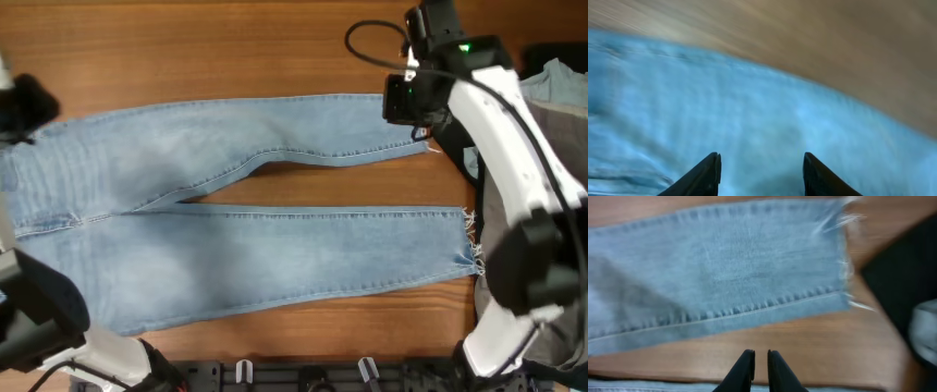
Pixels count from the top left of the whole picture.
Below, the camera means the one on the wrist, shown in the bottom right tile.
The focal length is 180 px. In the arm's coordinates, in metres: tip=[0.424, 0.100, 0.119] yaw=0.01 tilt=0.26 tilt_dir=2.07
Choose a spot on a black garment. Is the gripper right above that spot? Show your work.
Black garment: at (903, 294)
Spot straight below the gripper: (774, 300)
Error right in the picture ≈ 0.144 m
Error up in the picture ≈ 0.016 m
Picture right, in the arm's axes = (cos(yaw), sin(yaw)) = (cos(0.01), sin(0.01)) = (1.000, 0.010)
Picture up, in the arm's axes = (-sin(yaw), cos(yaw)) = (-0.010, 1.000)
Move = error right × picture right + error up × picture up = 0.144 × (1.000, 0.010) + 0.016 × (-0.010, 1.000) = (0.144, 0.017) m
New position = tip + move = (0.424, 0.100) + (0.144, 0.017) = (0.568, 0.117) m
Length of the move = √(0.144² + 0.017²) = 0.145 m
Lined up (within 0.02 m)? 0.145 ≥ 0.02, so no
